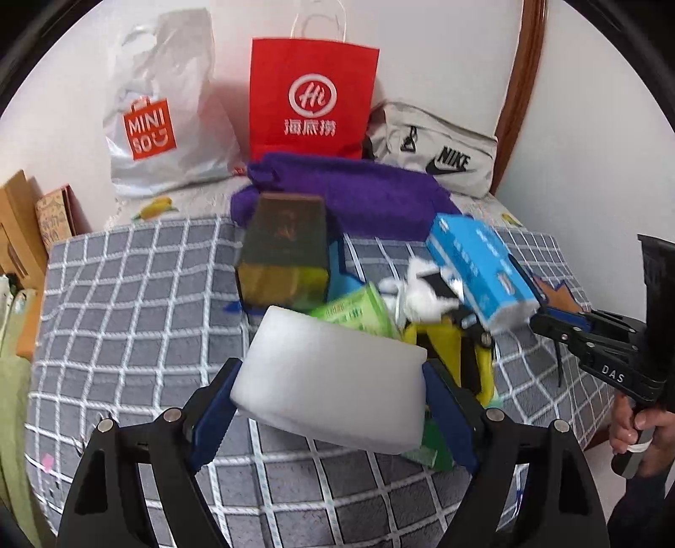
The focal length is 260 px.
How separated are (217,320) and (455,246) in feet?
0.908

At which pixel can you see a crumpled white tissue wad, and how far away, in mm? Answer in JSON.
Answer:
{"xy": [422, 294], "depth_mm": 202}

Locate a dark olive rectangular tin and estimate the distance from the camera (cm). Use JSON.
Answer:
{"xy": [287, 252], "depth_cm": 21.3}

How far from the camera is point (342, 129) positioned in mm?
430

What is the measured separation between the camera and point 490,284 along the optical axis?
0.237m

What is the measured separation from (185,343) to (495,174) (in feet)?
3.056

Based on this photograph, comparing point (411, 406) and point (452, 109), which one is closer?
point (411, 406)

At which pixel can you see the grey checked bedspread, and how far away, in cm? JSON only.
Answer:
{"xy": [135, 311], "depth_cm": 21.5}

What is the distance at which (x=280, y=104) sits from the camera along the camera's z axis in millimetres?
372

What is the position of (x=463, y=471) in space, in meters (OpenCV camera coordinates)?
(0.110, 0.151, 0.160)

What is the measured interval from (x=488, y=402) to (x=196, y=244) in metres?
0.347

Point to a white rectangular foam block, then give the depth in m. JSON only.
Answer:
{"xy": [333, 380], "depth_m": 0.099}

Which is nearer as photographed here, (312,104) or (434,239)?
(434,239)

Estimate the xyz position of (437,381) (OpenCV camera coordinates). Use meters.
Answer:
(0.040, 0.034, 0.091)

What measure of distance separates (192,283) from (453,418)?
0.264m

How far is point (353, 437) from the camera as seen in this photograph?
88 mm

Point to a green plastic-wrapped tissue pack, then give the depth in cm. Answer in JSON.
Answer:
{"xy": [359, 311], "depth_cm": 19.5}

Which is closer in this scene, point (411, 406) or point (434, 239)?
point (411, 406)

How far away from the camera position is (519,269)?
0.257m

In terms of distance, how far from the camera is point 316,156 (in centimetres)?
45.0

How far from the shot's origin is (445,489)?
0.489 feet

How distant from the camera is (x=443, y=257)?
0.316m
